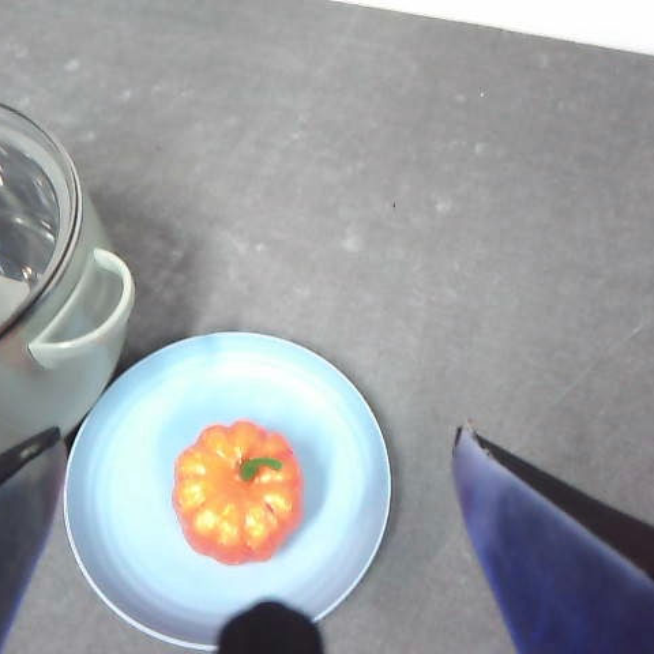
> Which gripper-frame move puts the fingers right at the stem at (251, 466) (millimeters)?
4mm left; 121mm down; 169mm forward
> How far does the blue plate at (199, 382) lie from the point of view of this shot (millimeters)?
432mm
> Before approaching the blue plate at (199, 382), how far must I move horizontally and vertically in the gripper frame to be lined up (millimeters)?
42mm left; 121mm down
